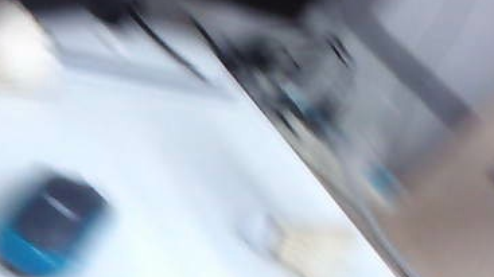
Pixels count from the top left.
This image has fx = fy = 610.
Test: the mouse at pixel (50, 225) width greater than 22 millimeters?
yes

How far away from the viewer does the mouse at pixel (50, 225) sit?
about 347 millimeters

